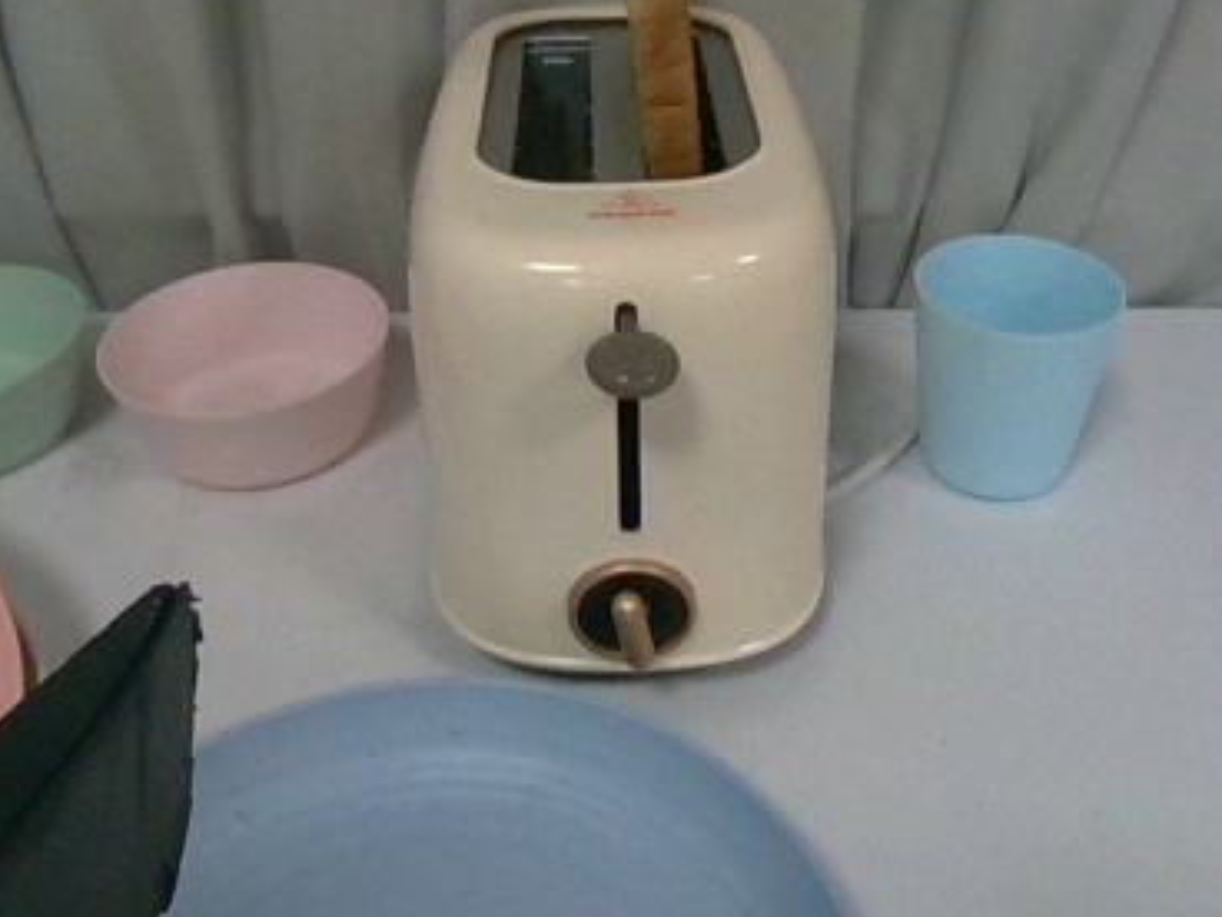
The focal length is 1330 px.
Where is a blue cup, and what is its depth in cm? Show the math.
Position in the image: (997, 436)
Edges: (1019, 237), (1019, 496)
Span in the image = 496 - 237 = 259 px
True span: about 10.0 cm
Depth = focal length * true span / span in the image = 1330 * 10.0 / 259 = 51.4 cm
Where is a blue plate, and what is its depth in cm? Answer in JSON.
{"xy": [453, 875], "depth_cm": 36.4}
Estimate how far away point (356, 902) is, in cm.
35.8
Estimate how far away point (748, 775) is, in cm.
39.9
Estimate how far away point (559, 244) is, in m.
0.362
